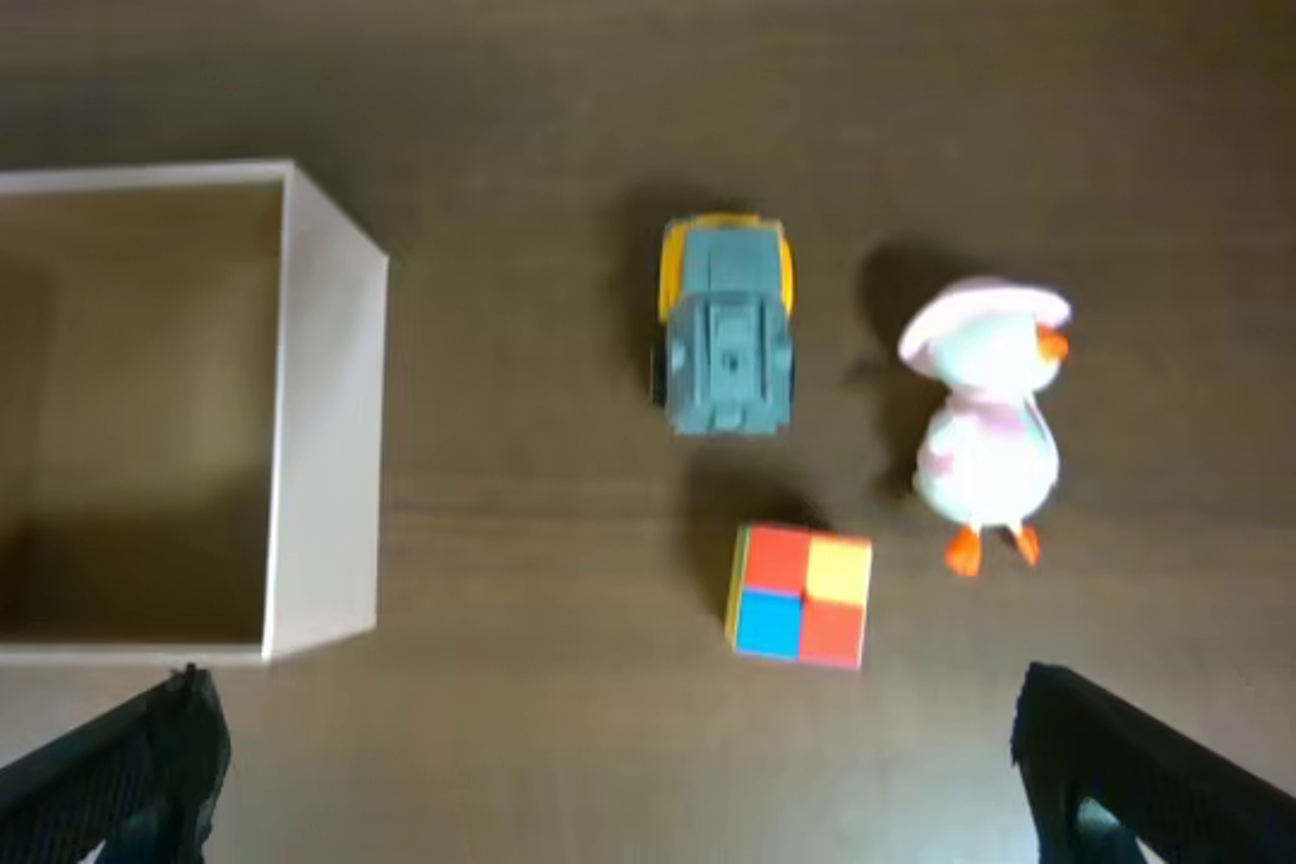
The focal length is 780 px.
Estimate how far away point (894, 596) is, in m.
0.359
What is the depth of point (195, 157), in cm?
42.4
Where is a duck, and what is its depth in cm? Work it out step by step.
Pixel: (982, 339)
Endpoints: (965, 574), (989, 277)
Apparent span = √((989 − 965)² + (574 − 277)²) = 298 px
True span ≈ 13.1 cm
Depth = focal length × true span / apparent span = 780 × 13.1 / 298 = 34.3 cm
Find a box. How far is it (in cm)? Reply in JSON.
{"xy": [114, 322], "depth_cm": 41.1}
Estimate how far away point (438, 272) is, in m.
0.402
